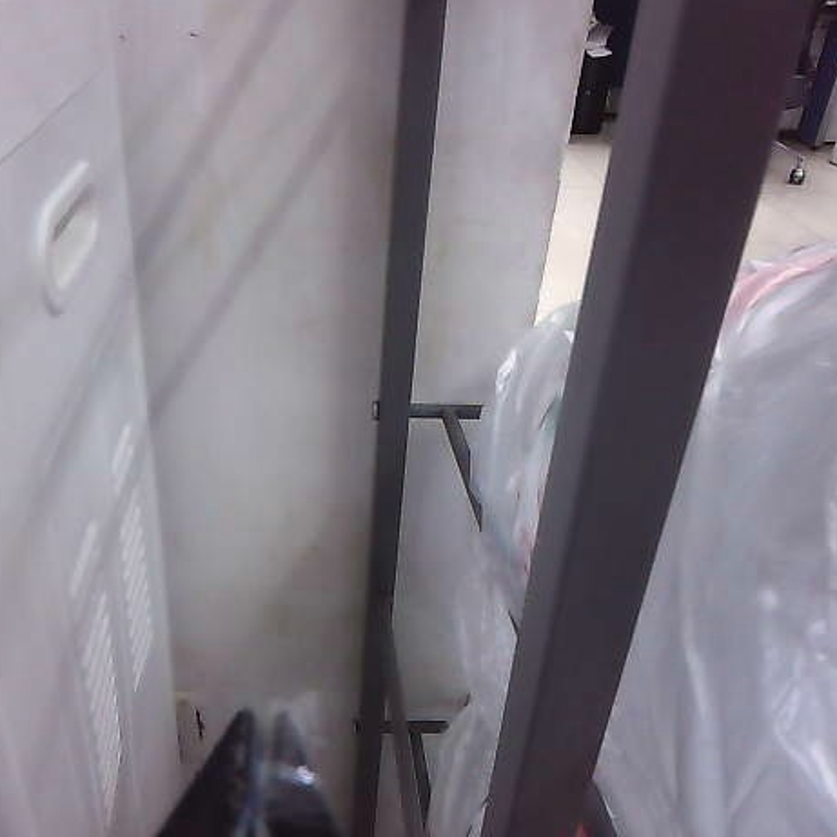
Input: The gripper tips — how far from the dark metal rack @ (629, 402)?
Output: 96 mm.
